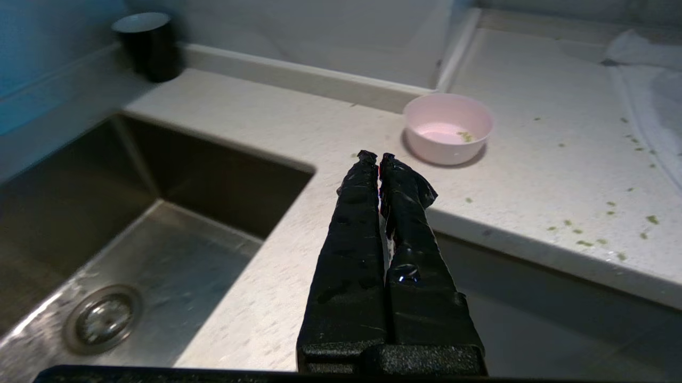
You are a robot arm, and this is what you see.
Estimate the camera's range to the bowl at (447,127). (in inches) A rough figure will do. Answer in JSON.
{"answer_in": 20}

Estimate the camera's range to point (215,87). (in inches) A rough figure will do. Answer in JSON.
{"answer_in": 23}

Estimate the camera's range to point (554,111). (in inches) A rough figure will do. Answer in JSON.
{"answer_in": 21}

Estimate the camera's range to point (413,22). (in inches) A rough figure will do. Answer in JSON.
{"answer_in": 18}

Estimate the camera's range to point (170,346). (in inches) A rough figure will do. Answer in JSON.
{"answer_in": 20}

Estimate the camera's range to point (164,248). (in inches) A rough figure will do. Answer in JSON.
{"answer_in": 25}

